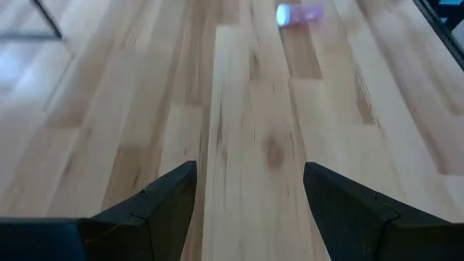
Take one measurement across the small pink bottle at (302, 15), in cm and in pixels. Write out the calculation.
True span ~ 6.7 cm
Opposite edges: (276, 15), (322, 15)
Apparent span = 322 - 276 = 46 px
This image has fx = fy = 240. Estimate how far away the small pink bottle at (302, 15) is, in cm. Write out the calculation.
Depth = focal length * true span / apparent span = 240 * 6.7 / 46 = 35.0 cm
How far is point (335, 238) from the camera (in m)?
0.081
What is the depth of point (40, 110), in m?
0.247
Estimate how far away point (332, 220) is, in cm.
8.2
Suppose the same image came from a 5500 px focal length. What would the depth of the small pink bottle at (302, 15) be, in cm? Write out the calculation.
Depth = focal length * true span / apparent span = 5500 * 6.7 / 46 = 801.1 cm
